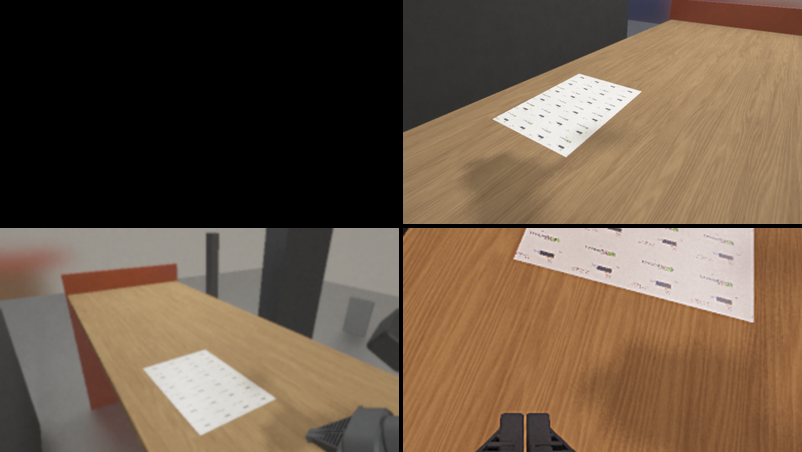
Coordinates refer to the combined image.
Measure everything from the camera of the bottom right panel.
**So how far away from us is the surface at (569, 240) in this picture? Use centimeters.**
Approx. 37.4 centimeters

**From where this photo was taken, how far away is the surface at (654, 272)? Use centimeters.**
Approx. 37.4 centimeters

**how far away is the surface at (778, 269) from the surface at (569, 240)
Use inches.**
Approx. 7.6 inches

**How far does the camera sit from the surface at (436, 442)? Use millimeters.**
Approx. 255 millimeters

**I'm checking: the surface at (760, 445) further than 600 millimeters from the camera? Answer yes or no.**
No

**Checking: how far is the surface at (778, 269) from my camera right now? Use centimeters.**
Approx. 40.6 centimeters

